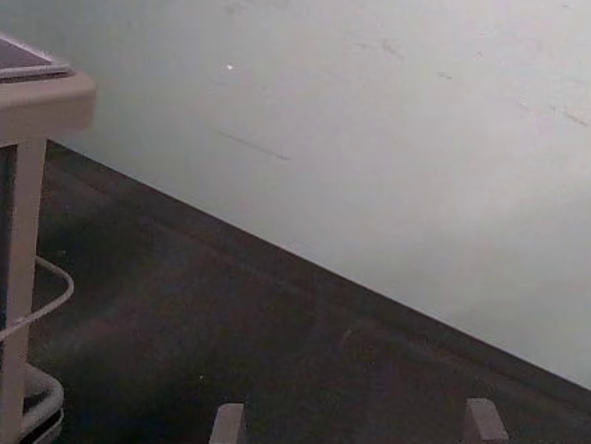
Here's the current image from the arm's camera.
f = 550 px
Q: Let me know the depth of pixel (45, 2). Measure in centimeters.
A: 77.5 cm from the camera.
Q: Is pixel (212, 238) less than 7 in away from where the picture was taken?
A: No
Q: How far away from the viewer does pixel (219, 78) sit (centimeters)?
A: Close to 73.1 cm.
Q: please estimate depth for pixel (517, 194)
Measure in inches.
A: Estimated at 25.8 in.
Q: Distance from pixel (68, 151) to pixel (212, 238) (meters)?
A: My estimate is 0.163 m.
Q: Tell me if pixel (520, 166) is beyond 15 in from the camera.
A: Yes
